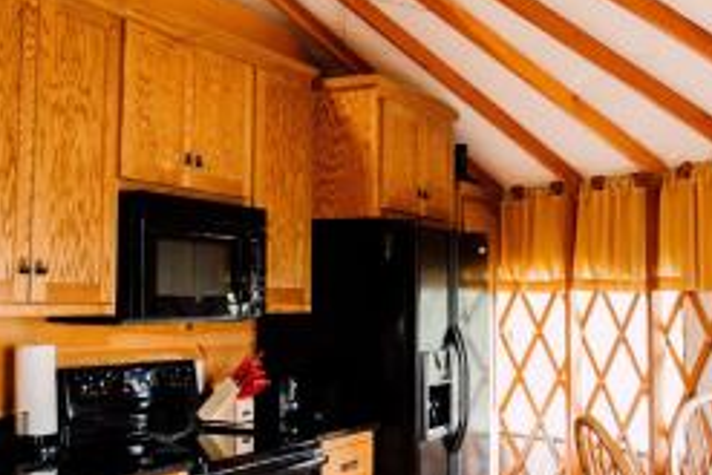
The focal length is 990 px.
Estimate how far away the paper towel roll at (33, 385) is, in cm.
294.3
